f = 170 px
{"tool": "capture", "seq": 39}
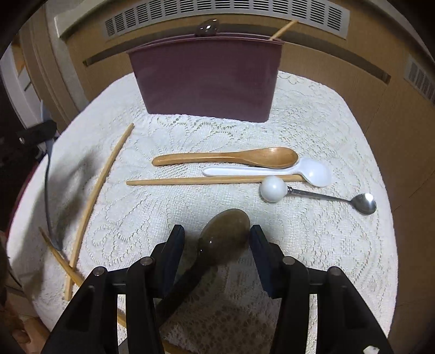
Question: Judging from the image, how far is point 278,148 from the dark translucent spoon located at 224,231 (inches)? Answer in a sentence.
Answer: I get 3.7in.

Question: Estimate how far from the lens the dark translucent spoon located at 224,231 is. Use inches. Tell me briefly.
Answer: Roughly 4.7in.

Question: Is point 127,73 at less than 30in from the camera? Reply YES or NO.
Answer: YES

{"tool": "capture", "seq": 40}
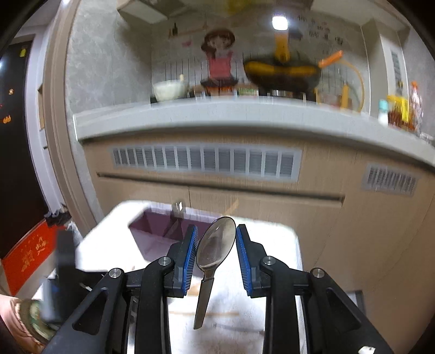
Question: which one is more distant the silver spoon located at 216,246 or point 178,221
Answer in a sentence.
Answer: That's point 178,221.

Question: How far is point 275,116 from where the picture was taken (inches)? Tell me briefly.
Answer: 12.1in or so.

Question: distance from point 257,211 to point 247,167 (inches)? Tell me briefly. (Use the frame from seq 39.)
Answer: approx 1.7in

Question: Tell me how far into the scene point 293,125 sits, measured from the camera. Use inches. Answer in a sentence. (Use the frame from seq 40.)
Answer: It's roughly 12.0in from the lens.

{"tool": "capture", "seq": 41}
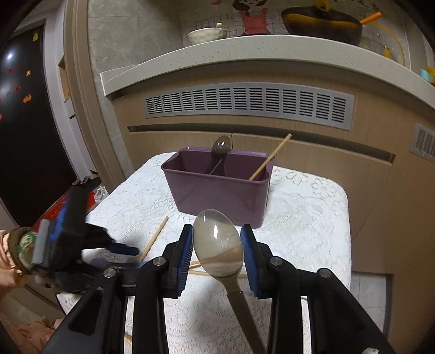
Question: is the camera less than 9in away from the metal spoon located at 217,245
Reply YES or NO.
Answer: YES

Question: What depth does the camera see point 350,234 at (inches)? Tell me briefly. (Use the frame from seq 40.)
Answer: 15.3in from the camera.

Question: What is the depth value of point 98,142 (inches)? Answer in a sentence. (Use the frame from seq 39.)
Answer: That's 7.9in.

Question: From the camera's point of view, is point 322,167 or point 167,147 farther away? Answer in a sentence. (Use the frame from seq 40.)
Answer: I'd go with point 167,147.

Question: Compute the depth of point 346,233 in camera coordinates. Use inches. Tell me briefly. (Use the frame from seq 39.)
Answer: Approximately 4.5in.

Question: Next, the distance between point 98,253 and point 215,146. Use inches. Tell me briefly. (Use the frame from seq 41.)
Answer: Roughly 12.9in in a straight line.

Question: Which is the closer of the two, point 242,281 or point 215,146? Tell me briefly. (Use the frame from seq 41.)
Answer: Looks like point 242,281.

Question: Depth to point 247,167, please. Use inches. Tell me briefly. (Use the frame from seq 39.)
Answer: Roughly 6.1in from the viewpoint.

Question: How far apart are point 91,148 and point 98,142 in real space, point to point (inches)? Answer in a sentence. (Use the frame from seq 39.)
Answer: The distance is about 0.6in.

